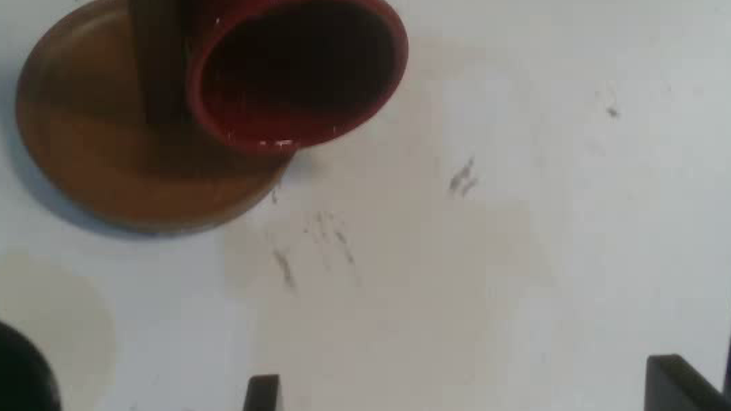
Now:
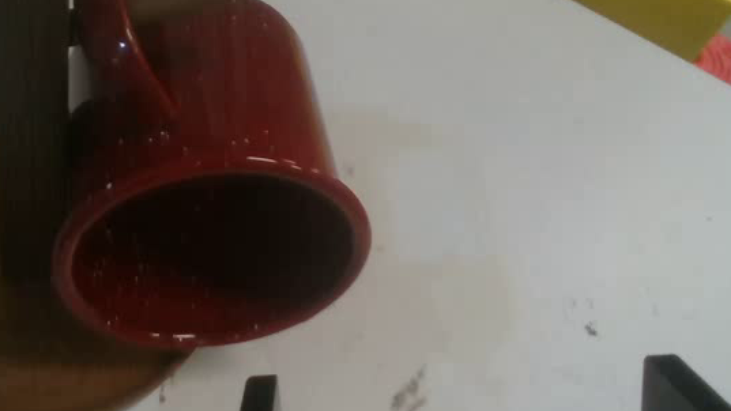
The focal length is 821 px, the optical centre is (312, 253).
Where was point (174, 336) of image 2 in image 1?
[277, 143]
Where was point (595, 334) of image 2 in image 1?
[618, 116]
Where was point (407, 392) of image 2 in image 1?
[461, 177]
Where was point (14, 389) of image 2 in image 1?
[169, 198]
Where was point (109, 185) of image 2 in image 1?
[218, 20]
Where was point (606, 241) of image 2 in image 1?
[626, 39]
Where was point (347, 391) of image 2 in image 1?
[414, 180]
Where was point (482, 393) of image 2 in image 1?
[523, 171]
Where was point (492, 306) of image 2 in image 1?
[528, 104]
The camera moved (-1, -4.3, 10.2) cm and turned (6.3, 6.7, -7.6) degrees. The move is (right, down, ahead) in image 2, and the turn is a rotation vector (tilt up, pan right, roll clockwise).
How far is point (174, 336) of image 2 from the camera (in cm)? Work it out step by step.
In image 1: (277, 143)
Lens distortion: small
Corrected for the turn = (277, 143) rotated by (-6.3, -6.7, 7.6) degrees = (190, 223)
Parallax in y = 223 - 336 = -113 px
Pixels from centre = 223 - 253 = -30 px
Depth = (focal length · move down - pixels from centre · move ahead) / parallax = (821 · (-4.3) - (-30) · 10.2) / (-113) = (-3530.3 - (-306)) / (-113) = -3224.3 / (-113) = 28.5 cm
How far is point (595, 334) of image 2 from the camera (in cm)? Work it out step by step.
In image 1: (618, 116)
Lens distortion: small
Corrected for the turn = (618, 116) rotated by (-6.3, -6.7, 7.6) degrees = (519, 244)
Parallax in y = 244 - 334 = -90 px
Pixels from centre = 244 - 253 = -9 px
Depth = (focal length · move down - pixels from centre · move ahead) / parallax = (821 · (-4.3) - (-9) · 10.2) / (-90) = (-3530.3 - (-91.8)) / (-90) = -3438.5 / (-90) = 38.2 cm
